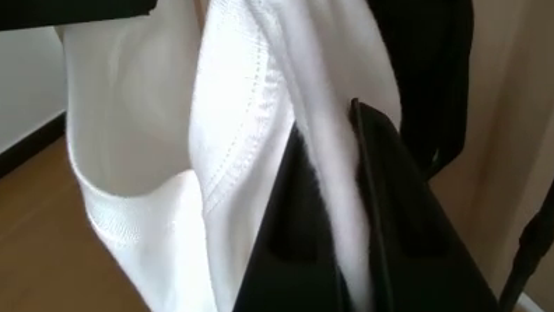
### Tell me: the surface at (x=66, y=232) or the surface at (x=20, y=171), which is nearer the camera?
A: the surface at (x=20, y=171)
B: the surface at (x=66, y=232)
B

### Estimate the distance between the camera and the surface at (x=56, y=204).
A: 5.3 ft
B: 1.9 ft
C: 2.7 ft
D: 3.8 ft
A

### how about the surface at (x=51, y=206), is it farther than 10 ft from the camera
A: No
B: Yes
A

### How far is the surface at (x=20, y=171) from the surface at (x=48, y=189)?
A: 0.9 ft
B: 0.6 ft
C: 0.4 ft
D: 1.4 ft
B

